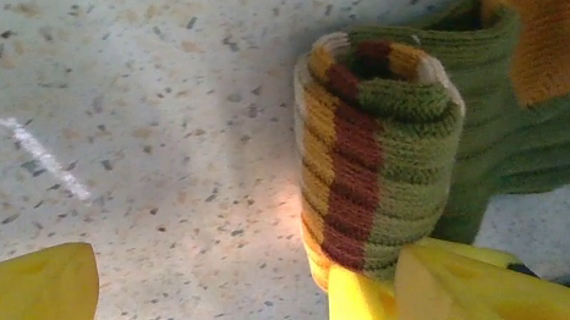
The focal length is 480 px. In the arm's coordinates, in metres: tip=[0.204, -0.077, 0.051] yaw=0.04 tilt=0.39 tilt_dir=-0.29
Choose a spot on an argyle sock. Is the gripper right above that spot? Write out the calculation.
Argyle sock: pixel (378, 103)
Spot straight below the gripper: (187, 141)
Gap right in the image ≈ 0.035 m
Gap up in the image ≈ 0.024 m
Image right, in the arm's axes = (cos(yaw), sin(yaw)) = (cos(0.04), sin(0.04)) = (0.999, 0.040)
Image up, in the arm's axes = (-sin(yaw), cos(yaw)) = (-0.040, 0.999)
Move = gap right × image right + gap up × image up = 0.035 × (0.999, 0.040) + 0.024 × (-0.040, 0.999) = (0.034, 0.025) m
New position = tip + move = (0.204, -0.077) + (0.034, 0.025) = (0.238, -0.052) m
Distance to move = √(0.034² + 0.025²) = 0.042 m
Lined up (within 0.02 m)? 0.042 ≥ 0.02, so no
